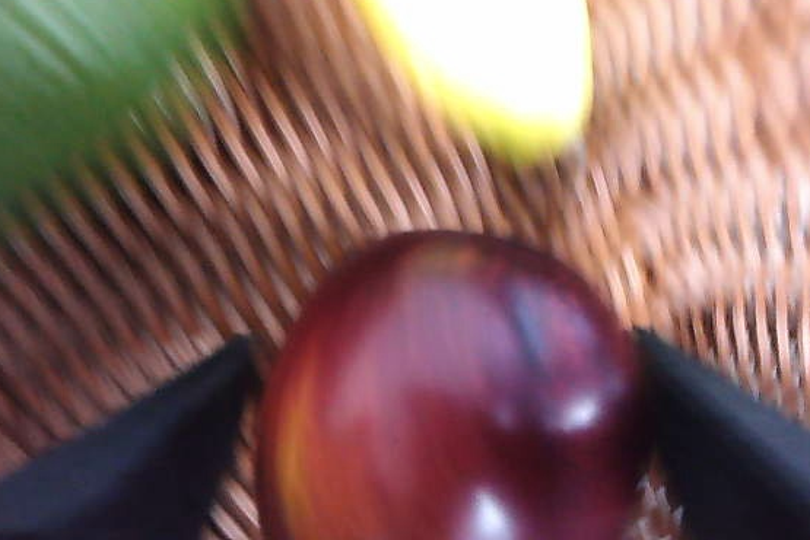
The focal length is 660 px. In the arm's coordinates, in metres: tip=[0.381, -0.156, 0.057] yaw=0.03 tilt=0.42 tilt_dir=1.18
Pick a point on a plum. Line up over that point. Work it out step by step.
Plum: pixel (448, 394)
Going straight down, the gripper lands at: (451, 349)
Gap right in the image ≈ -0.007 m
Gap up in the image ≈ 0.001 m
Image right, in the arm's axes = (cos(yaw), sin(yaw)) = (cos(0.03), sin(0.03)) = (1.000, 0.030)
Image up, in the arm's axes = (-sin(yaw), cos(yaw)) = (-0.030, 1.000)
Move = gap right × image right + gap up × image up = -0.007 × (1.000, 0.030) + 0.001 × (-0.030, 1.000) = (-0.007, 0.001) m
New position = tip + move = (0.381, -0.156) + (-0.007, 0.001) = (0.374, -0.155) m
Distance to move = √((-0.007)² + 0.001²) = 0.007 m
Lined up to begin with (within 0.02 m)? 0.007 < 0.02, so yes
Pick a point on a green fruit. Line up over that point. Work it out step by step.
Green fruit: pixel (70, 16)
Going straight down, the gripper lands at: (451, 349)
Gap right in the image ≈ -0.057 m
Gap up in the image ≈ 0.053 m
Image right, in the arm's axes = (cos(yaw), sin(yaw)) = (cos(0.03), sin(0.03)) = (1.000, 0.030)
Image up, in the arm's axes = (-sin(yaw), cos(yaw)) = (-0.030, 1.000)
Move = gap right × image right + gap up × image up = -0.057 × (1.000, 0.030) + 0.053 × (-0.030, 1.000) = (-0.059, 0.051) m
New position = tip + move = (0.381, -0.156) + (-0.059, 0.051) = (0.322, -0.105) m
Distance to move = √((-0.059)² + 0.051²) = 0.078 m
Lined up to begin with (within 0.02 m)? 0.078 ≥ 0.02, so no
